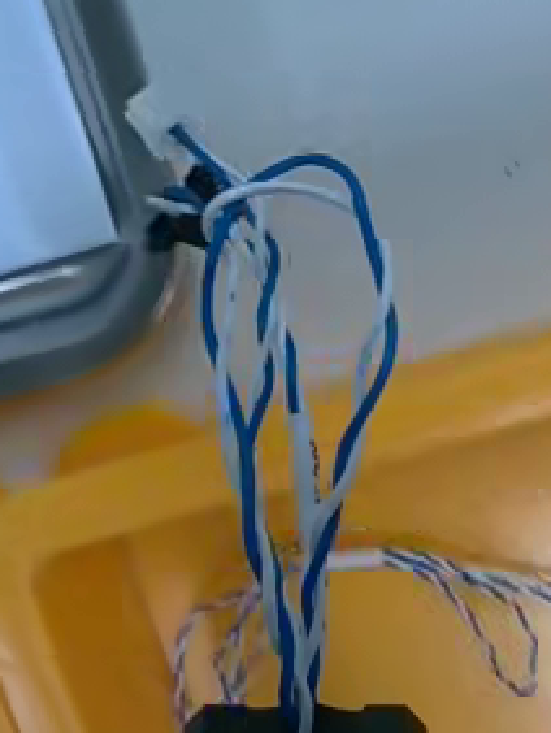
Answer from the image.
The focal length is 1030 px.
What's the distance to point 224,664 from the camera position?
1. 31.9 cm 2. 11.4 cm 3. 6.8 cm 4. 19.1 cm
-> 1
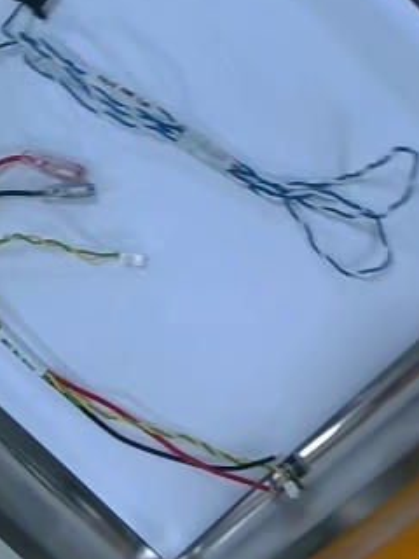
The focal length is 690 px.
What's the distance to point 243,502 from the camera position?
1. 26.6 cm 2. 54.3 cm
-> 1
